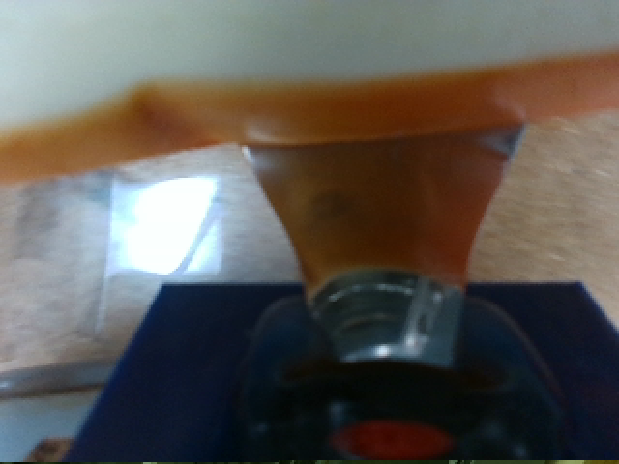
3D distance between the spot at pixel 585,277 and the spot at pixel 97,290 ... 5.2 in
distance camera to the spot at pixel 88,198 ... 6.5 in
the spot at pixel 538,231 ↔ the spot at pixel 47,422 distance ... 4.7 in
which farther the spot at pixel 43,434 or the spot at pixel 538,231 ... The spot at pixel 538,231
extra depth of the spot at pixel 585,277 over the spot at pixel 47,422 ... 1.9 in
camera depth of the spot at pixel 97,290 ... 6.5 in
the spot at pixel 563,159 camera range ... 6.0 in
